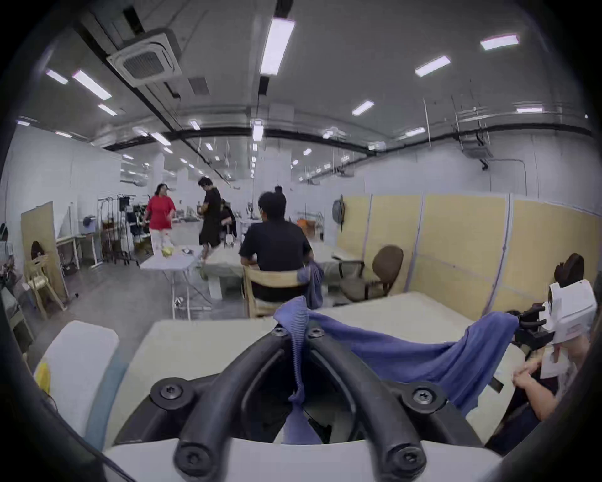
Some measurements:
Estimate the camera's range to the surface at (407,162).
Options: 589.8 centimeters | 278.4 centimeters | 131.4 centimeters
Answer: 589.8 centimeters
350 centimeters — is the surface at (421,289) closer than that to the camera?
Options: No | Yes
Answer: Yes
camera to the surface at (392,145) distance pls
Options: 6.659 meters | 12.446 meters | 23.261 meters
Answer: 6.659 meters
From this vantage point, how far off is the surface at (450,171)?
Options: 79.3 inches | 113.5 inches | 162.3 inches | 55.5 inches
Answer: 162.3 inches
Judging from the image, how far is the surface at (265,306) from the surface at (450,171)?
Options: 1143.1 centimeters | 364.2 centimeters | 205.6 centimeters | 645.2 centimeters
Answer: 645.2 centimeters
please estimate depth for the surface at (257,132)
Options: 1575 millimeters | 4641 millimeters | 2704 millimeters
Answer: 4641 millimeters
